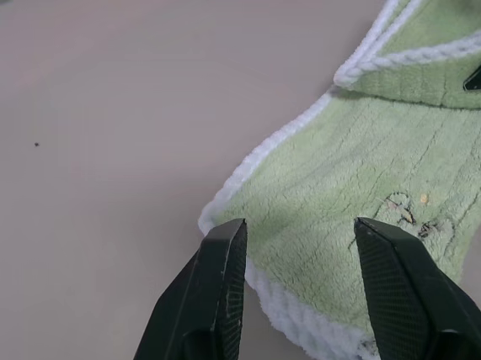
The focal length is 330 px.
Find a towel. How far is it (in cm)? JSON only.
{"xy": [379, 161], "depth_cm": 17.4}
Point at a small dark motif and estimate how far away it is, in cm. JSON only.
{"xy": [413, 220], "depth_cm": 15.0}
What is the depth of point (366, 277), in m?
0.10
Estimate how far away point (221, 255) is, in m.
0.07
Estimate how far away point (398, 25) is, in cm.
22.0
